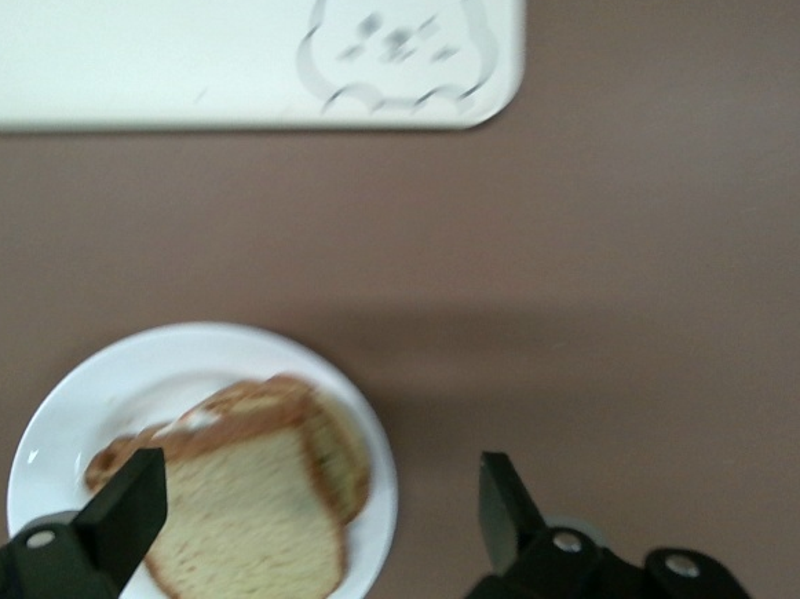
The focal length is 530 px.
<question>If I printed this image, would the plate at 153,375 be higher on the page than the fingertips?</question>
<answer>yes</answer>
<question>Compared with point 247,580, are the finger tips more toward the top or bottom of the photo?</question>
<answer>top</answer>
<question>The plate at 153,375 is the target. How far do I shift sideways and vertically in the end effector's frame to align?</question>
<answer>11.4 cm to the left, then 2.1 cm down</answer>
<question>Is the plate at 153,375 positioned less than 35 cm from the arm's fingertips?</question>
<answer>yes</answer>
